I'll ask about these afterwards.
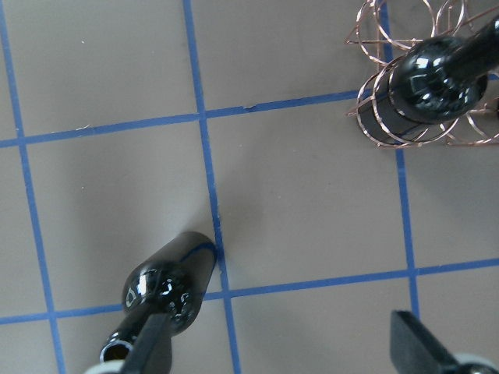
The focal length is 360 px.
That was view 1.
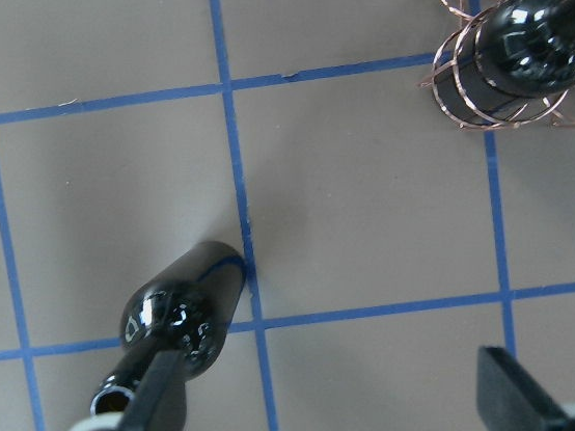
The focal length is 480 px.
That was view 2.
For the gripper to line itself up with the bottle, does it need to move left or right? right
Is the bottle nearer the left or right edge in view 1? right
